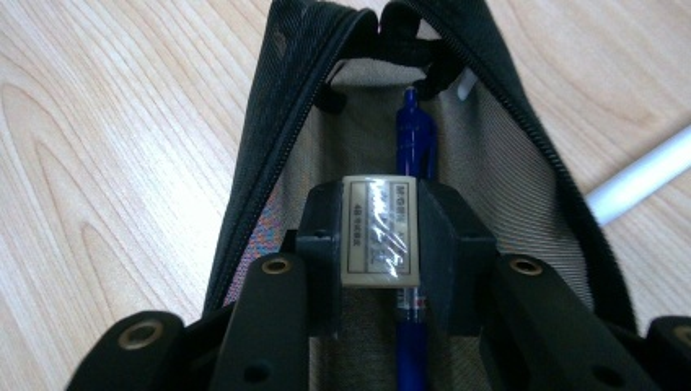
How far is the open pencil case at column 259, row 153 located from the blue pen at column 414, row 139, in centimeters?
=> about 7.0 centimeters
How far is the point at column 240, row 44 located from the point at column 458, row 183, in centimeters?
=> about 12.1 centimeters
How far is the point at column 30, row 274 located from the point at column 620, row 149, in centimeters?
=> about 26.4 centimeters
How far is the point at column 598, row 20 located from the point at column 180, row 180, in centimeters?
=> about 20.2 centimeters
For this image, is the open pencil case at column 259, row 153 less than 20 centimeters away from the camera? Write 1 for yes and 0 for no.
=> 1
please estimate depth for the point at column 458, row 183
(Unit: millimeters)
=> about 150 millimeters
